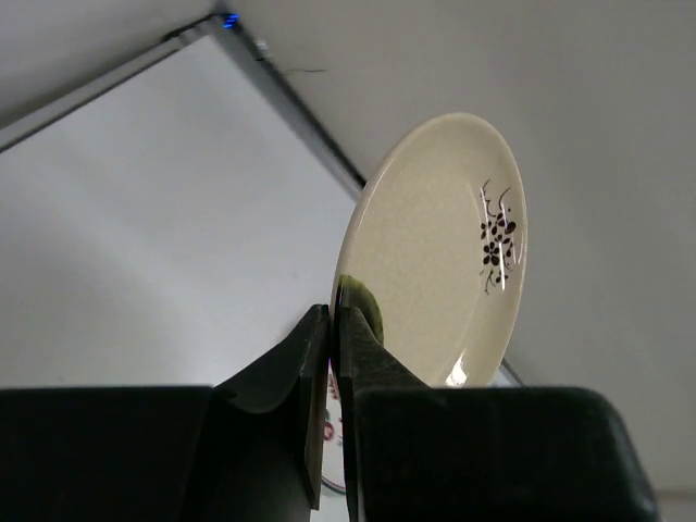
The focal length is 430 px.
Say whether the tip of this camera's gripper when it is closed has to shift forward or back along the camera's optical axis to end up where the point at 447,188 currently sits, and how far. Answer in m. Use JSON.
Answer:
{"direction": "forward", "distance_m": 0.031}

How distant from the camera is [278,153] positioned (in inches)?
18.19

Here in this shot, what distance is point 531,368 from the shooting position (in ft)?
2.346

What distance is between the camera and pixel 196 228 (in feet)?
1.190

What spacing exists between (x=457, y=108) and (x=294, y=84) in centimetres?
19.8

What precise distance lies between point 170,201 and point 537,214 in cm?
41.6

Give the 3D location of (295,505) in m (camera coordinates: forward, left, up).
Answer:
(0.076, 0.010, -0.043)

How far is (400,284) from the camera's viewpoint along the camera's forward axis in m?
0.174

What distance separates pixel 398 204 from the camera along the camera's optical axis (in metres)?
0.163

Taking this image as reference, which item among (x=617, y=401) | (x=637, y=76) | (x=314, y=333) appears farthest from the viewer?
(x=617, y=401)

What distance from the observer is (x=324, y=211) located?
489mm

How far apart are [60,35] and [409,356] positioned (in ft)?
1.038

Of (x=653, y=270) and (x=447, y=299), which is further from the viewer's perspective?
(x=653, y=270)

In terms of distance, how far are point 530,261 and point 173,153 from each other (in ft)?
1.492

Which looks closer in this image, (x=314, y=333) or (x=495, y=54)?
(x=314, y=333)

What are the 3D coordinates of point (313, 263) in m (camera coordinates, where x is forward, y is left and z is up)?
(0.452, 0.040, 0.004)

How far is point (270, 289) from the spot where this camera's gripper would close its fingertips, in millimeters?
261

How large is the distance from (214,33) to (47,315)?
33.6cm

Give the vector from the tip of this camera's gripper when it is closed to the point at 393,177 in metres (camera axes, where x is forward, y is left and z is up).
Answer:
(0.007, -0.021, 0.049)

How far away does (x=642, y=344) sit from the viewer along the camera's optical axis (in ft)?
1.976

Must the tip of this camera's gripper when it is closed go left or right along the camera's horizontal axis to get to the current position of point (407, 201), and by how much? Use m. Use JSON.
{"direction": "right", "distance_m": 0.028}

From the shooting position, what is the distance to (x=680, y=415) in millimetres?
673

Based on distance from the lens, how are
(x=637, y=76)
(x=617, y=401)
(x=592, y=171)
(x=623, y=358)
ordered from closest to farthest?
(x=637, y=76)
(x=592, y=171)
(x=623, y=358)
(x=617, y=401)

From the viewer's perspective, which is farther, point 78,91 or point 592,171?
point 592,171

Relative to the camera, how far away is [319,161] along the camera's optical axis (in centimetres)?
50.7

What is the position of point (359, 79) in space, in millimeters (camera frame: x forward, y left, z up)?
(485, -9, 214)
